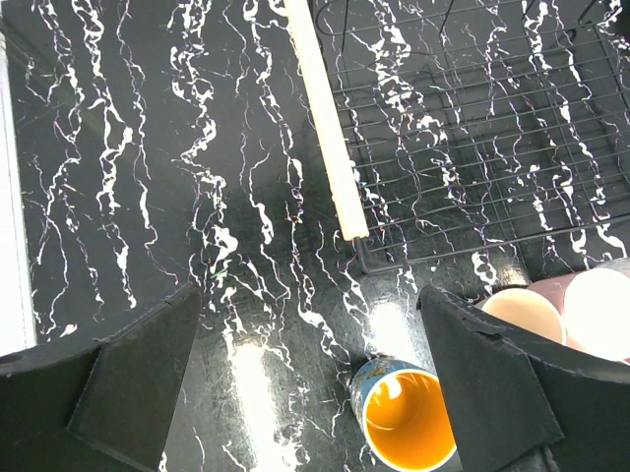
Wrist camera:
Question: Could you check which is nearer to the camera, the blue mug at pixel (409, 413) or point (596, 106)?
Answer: blue mug at pixel (409, 413)

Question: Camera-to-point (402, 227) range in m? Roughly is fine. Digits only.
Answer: 0.48

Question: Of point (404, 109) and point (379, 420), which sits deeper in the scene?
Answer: point (404, 109)

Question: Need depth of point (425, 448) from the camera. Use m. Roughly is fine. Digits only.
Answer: 0.34

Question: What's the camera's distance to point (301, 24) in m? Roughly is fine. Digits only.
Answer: 0.31

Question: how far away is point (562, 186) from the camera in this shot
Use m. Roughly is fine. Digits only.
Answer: 0.49

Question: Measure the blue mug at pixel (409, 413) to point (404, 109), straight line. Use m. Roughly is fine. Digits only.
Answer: 0.38

